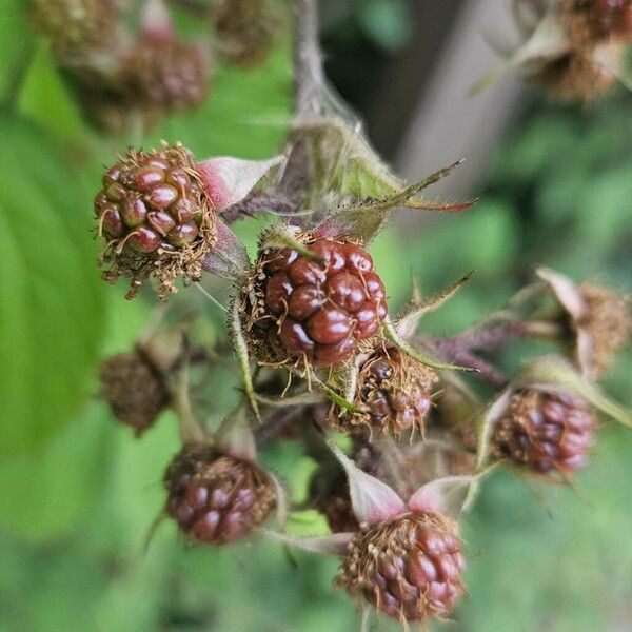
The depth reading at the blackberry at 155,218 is 4.5 in.
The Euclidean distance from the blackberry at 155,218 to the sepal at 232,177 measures 0.4 in.
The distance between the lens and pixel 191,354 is 5.9 in.
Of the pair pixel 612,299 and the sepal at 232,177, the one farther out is pixel 612,299.
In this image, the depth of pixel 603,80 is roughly 6.5 in.
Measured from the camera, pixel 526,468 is 5.7 in away.
